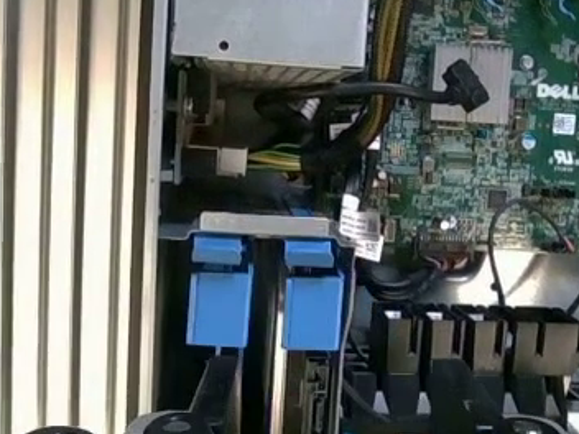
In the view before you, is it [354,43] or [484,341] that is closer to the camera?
[354,43]

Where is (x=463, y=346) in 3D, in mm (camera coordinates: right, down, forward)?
(81, 60, 306)

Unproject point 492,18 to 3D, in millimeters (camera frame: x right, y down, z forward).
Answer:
(114, -111, 359)

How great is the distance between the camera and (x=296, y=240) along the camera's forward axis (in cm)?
22.8

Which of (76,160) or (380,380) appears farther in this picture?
(76,160)

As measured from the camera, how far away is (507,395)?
1.007ft

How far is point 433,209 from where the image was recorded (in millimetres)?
373

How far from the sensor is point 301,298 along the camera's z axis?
22.8 cm

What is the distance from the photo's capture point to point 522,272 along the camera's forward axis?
39.3 centimetres

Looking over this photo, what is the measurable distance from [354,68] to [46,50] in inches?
8.75

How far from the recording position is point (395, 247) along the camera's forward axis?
0.374 meters

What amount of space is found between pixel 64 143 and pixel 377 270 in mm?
193

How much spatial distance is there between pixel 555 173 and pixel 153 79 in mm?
265

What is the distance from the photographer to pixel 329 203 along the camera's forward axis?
312mm

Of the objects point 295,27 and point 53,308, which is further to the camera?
point 53,308

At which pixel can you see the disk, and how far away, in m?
[313,304], 0.229 m

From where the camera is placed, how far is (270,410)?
0.244m

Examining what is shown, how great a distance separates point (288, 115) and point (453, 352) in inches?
5.77
